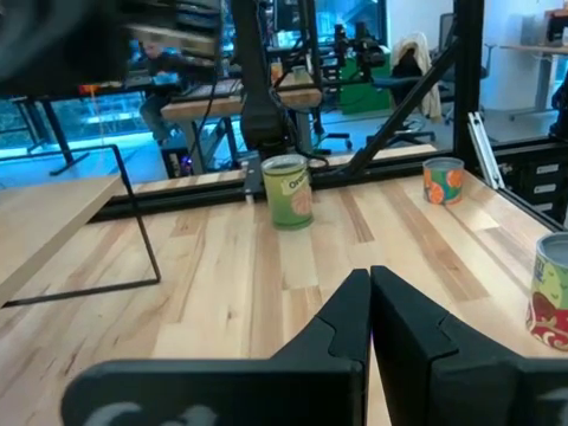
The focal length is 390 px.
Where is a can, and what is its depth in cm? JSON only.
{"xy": [284, 167], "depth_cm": 57.2}
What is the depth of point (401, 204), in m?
0.638
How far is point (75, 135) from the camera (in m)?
3.672
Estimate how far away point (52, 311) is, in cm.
45.6
